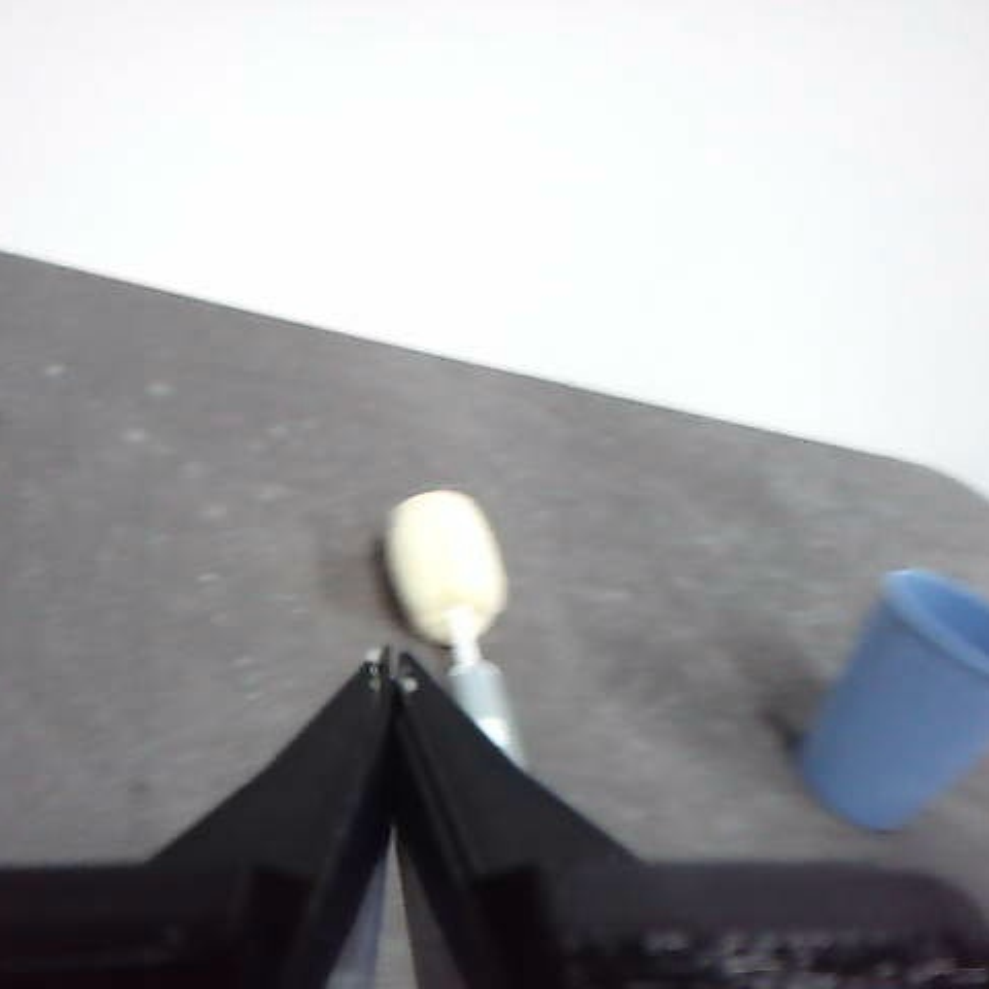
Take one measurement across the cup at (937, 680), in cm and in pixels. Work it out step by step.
Physical size ≈ 12.6 cm
Opposite edges: (858, 824), (984, 597)
Apparent size = √((984 - 858)² + (824 - 597)²) = 260 px
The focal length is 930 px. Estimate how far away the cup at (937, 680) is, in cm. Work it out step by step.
Depth = focal length · physical size / apparent size = 930 · 12.6 / 260 = 45.1 cm
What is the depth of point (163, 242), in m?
0.732
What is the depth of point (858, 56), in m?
0.786
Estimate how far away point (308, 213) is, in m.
0.749
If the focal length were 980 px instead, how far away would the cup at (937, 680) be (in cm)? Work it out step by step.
Depth = focal length · physical size / apparent size = 980 · 12.6 / 260 = 47.5 cm
